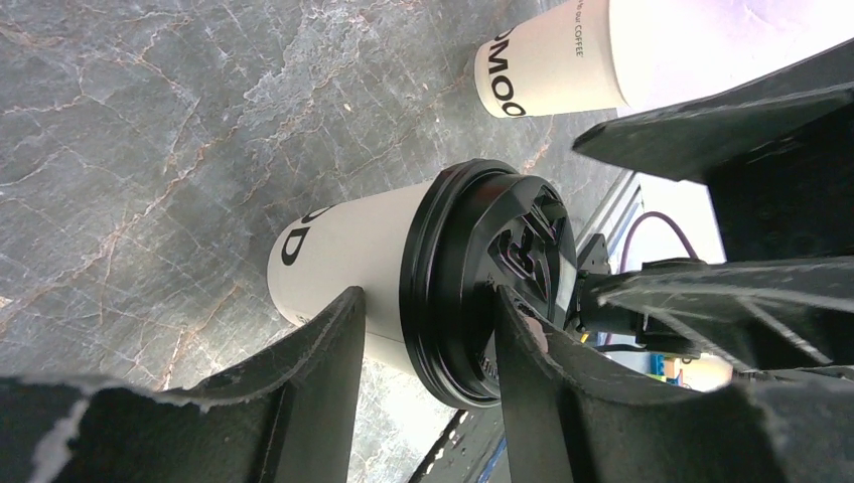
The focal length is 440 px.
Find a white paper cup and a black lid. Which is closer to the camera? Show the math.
White paper cup: pixel (567, 64), depth ≈ 28.6 cm
Black lid: pixel (490, 231), depth ≈ 13.4 cm
Compare the depths: 13.4 < 28.6
Closer to the camera: black lid
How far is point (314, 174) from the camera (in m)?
0.228
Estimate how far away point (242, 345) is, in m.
0.198
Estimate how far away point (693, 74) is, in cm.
56.7
